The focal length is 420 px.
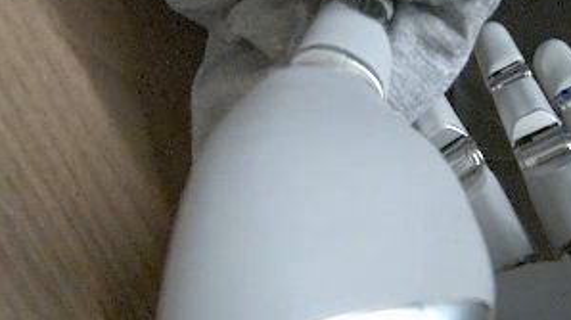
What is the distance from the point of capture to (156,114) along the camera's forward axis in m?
0.211

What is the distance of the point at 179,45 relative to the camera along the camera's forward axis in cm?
22.3

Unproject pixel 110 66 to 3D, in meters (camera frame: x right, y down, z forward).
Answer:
(-0.066, -0.035, 0.198)

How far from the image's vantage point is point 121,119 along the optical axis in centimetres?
20.0

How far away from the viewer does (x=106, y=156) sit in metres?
0.195

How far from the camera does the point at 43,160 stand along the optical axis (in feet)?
0.589

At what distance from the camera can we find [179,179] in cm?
21.8

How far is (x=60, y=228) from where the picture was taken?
0.182 meters

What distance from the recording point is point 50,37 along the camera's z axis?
18.3 centimetres

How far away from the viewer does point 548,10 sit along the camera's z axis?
36.4 centimetres

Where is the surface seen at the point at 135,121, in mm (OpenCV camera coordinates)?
(-60, -15, 204)

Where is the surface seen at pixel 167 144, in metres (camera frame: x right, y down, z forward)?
(-0.050, -0.006, 0.215)
